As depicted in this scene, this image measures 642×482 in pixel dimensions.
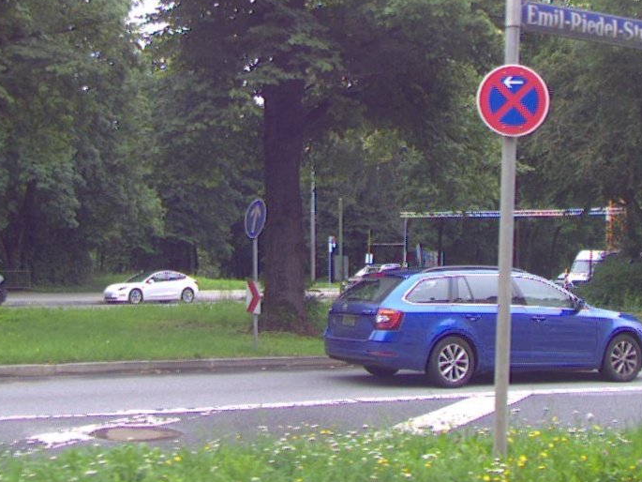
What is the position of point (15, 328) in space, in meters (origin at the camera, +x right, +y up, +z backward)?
(-5.44, -1.50, -15.84)

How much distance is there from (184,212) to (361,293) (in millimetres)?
65145

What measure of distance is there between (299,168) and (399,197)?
47.7m

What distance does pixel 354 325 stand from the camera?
11109mm

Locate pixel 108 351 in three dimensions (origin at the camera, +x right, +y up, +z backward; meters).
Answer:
(-3.08, -1.53, -13.04)

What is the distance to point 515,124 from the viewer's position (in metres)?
5.69

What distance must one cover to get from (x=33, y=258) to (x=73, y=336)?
111ft

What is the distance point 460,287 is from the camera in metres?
12.3

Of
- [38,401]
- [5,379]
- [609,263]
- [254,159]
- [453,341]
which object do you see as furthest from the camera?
[609,263]

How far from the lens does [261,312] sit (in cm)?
1770

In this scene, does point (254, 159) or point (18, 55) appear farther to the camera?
point (254, 159)

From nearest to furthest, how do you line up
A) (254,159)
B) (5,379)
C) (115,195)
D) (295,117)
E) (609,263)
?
(5,379) → (295,117) → (254,159) → (609,263) → (115,195)

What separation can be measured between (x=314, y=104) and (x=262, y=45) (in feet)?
14.9

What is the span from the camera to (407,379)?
11.3 meters

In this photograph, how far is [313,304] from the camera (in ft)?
37.9

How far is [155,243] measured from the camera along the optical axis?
75.1 meters

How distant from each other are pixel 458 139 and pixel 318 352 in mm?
6996

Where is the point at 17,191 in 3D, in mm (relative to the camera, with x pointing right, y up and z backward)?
(-15698, 2435, -46028)

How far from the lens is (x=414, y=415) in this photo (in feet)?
29.0

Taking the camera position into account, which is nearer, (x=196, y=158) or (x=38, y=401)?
(x=38, y=401)

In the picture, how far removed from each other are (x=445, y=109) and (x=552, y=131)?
54.4 ft

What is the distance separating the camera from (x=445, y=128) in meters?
19.0

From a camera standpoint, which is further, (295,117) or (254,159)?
(254,159)
